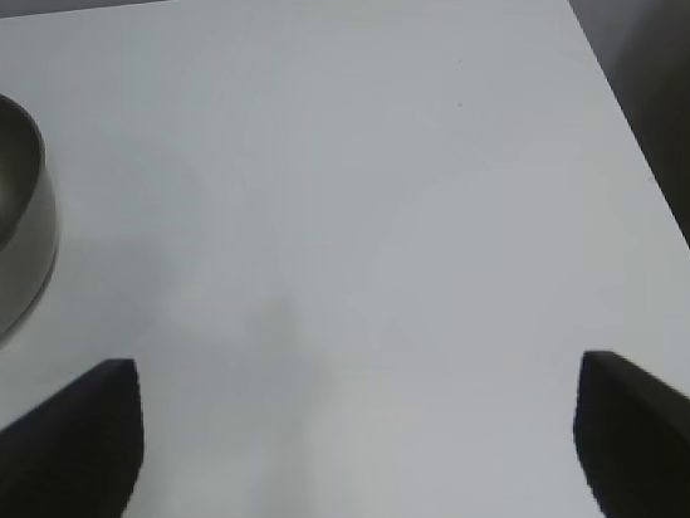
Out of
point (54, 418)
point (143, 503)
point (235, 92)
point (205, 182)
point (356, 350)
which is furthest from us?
point (235, 92)

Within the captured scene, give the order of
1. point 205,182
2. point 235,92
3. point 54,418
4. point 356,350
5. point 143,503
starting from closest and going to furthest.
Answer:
point 54,418 → point 143,503 → point 356,350 → point 205,182 → point 235,92

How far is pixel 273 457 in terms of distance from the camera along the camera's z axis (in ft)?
1.13

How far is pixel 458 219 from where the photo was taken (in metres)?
0.44

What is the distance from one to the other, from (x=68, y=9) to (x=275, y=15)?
0.25 metres

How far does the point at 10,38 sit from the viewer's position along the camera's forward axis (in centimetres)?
63.4

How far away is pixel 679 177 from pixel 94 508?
3.324 ft

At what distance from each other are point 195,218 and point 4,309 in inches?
5.35

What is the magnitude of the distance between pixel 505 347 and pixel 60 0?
0.61 meters

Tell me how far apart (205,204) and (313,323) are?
13.6 cm

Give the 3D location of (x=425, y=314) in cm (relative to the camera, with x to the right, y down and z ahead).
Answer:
(4.9, 3.4, 39.3)

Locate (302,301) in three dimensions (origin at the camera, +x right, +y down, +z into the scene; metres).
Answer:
(-0.027, 0.027, 0.406)

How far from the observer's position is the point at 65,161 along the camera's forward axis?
0.51 m

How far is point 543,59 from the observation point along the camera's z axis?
550 millimetres

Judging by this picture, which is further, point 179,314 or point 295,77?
point 295,77

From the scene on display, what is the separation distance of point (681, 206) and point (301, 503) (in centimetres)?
88.1

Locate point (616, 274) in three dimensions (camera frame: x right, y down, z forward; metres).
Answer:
(0.168, 0.010, 0.403)

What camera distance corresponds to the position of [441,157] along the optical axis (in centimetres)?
48.1

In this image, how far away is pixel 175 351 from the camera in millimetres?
390

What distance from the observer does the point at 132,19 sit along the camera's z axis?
641 millimetres

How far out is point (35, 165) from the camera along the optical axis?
1.383 ft

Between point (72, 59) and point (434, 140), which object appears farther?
point (72, 59)

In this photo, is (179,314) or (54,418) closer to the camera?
(54,418)
